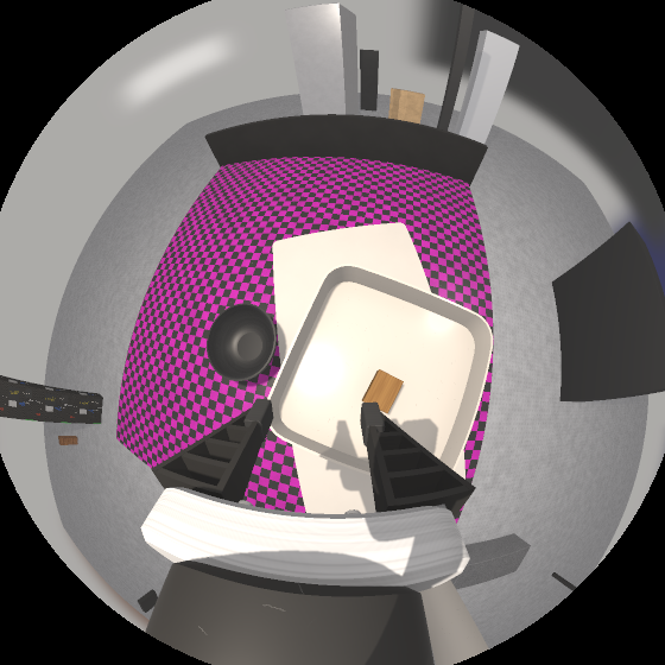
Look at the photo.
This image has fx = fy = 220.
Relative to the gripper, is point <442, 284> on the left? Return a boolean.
False
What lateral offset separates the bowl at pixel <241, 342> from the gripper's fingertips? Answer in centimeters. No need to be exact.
Left 16 centimeters.
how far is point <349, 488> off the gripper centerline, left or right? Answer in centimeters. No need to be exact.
Right 4 centimeters.
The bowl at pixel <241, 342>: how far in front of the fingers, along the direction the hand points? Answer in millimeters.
257 millimeters.
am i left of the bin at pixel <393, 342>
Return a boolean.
True
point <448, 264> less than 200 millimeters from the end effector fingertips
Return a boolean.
False
